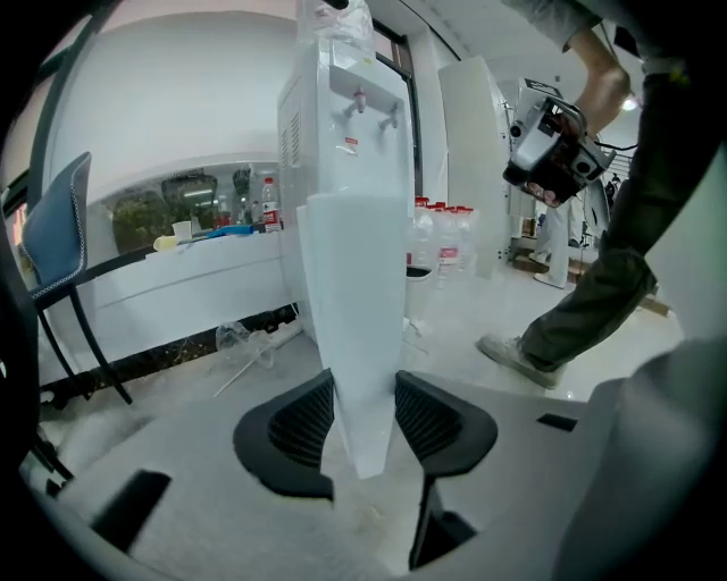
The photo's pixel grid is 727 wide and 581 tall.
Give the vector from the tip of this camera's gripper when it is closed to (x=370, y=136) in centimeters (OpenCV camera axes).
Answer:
(1.1, -42.8, 23.1)

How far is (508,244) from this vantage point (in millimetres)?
1429

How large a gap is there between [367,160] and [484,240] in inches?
46.54

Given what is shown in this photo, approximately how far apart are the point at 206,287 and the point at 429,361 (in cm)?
76.6

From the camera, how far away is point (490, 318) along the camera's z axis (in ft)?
2.168

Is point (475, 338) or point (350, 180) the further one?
point (475, 338)

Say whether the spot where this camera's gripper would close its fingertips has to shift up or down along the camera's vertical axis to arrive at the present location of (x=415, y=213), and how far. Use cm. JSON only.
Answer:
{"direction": "up", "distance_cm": 40.8}

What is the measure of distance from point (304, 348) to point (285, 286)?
259 mm

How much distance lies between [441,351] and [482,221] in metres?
1.110

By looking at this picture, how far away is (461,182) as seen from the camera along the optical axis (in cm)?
110.5

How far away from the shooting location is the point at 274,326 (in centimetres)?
63.6

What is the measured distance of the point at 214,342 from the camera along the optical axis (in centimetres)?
49.8

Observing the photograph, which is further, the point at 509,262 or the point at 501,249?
the point at 509,262

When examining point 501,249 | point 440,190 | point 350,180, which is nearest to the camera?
point 350,180

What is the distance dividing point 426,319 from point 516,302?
59.4 centimetres

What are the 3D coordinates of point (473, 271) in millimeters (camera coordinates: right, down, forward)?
(842, -125, 1183)

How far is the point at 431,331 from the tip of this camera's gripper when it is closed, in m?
0.576

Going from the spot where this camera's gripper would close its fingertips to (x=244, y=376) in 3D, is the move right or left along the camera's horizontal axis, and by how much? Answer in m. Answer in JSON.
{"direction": "left", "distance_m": 0.366}

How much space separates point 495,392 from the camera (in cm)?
33.8

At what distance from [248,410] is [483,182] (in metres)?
1.715

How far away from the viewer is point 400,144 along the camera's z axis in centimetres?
39.4

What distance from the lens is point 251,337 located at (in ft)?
1.562

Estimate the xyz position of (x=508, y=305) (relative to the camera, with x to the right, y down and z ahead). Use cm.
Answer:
(76.5, 9.5, 74.5)

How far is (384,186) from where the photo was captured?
1.338 ft

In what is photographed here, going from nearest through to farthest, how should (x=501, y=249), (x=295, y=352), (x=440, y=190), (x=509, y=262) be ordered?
(x=295, y=352) < (x=501, y=249) < (x=440, y=190) < (x=509, y=262)

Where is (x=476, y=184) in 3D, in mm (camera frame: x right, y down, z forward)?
(844, -776, 1027)

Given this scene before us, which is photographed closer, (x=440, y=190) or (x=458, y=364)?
(x=458, y=364)
